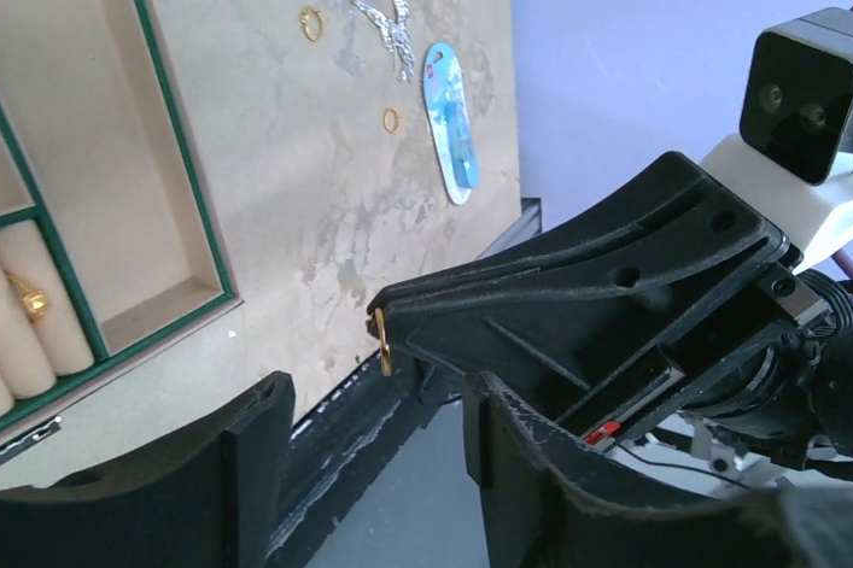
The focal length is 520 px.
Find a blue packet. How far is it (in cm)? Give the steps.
Position in the image: (450, 103)
Endpoints: (435, 44), (464, 203)
Size in pixels = √((464 - 435)² + (203 - 44)²) = 162 px
Physical size ≈ 16.9 cm
Distance from the camera = focal length · physical size / size in pixels = 520 · 16.9 / 162 = 54.2 cm
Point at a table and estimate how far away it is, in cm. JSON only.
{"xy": [291, 181], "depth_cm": 36.6}
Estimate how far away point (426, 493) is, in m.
0.592
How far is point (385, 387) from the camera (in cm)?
49.7
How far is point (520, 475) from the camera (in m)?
0.089
